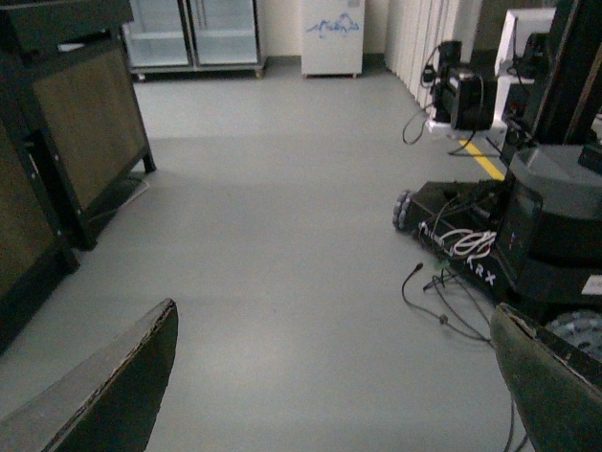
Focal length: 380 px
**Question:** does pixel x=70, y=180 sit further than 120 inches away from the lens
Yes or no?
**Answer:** No

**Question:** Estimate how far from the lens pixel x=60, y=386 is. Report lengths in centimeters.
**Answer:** Pixel x=60, y=386 sits about 6.8 centimeters away.

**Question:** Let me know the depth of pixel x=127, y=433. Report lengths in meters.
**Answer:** 0.077 meters.

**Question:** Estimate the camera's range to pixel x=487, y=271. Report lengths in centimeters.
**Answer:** Depth: 102.9 centimeters.

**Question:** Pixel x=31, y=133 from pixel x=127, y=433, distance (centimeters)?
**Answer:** That's roughly 130.7 centimeters.

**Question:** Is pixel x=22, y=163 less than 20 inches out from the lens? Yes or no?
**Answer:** No

